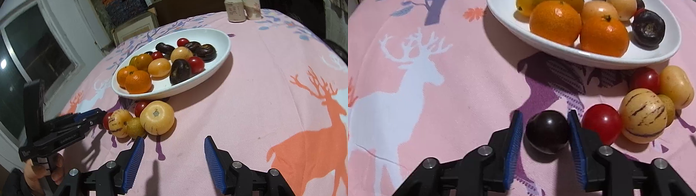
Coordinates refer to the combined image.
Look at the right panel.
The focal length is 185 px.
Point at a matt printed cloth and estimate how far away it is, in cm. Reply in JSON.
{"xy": [456, 65], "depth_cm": 16.5}
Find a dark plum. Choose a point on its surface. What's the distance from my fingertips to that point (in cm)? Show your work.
Where the fingertips would meet: at (543, 118), depth ~ 13.1 cm
Dark plum: at (546, 132), depth ~ 10.3 cm
Forward = object depth - fingertip depth = 10.3 - 13.1 = -2.8 cm
Right of the fingertips ~ 0.2 cm
Down from the fingertips ~ 0.1 cm
Total distance = sqrt(forward**2 + right**2 + down**2) = sqrt((-2.8)**2 + 0.2**2 + 0.1**2) = 2.8 cm
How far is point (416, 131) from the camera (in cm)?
11.5
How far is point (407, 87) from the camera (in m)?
0.14
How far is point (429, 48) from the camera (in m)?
0.18
